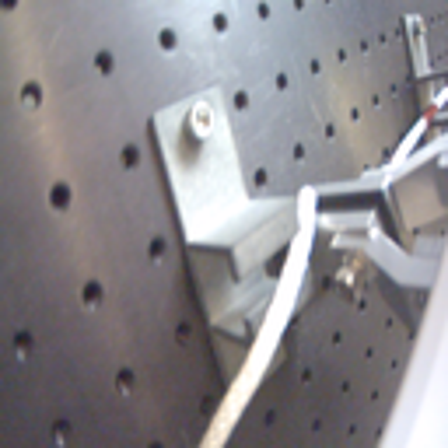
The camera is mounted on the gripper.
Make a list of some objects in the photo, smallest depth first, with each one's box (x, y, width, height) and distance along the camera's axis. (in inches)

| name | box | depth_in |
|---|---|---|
| silver metal bracket | [154, 88, 144, 294] | 4.3 |
| silver metal screw | [186, 102, 28, 42] | 4.8 |
| white cable | [388, 88, 60, 80] | 7.8 |
| silver metal bracket | [402, 14, 46, 126] | 8.9 |

